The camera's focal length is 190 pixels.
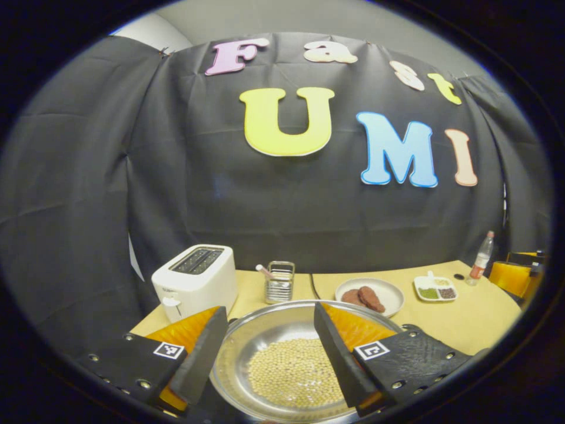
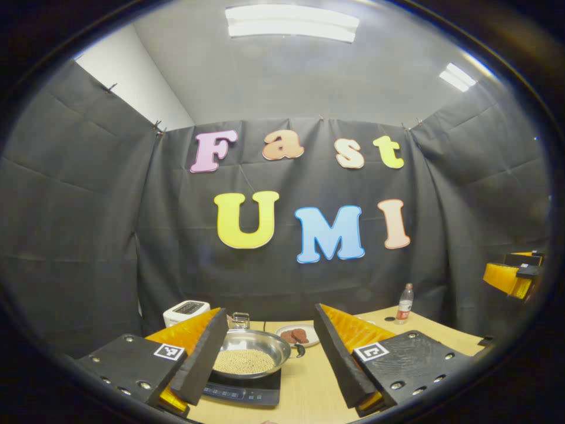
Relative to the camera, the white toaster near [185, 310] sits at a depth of 23.1 in.
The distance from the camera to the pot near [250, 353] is 17.6 in.
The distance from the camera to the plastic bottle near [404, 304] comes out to 23.9 in.
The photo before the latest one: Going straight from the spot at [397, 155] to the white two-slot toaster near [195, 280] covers 30.9 in.
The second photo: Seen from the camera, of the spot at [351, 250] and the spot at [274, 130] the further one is the spot at [274, 130].
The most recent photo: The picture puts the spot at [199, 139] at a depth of 45.2 in.
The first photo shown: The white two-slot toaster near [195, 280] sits 11.7 in from the camera.
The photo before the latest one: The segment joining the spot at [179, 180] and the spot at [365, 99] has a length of 32.5 in.
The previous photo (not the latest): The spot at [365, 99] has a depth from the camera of 22.8 in.
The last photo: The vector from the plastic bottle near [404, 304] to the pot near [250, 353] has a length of 26.4 in.
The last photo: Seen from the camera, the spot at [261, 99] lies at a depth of 87.6 in.
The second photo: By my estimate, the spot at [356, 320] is 4.1 in from the camera.
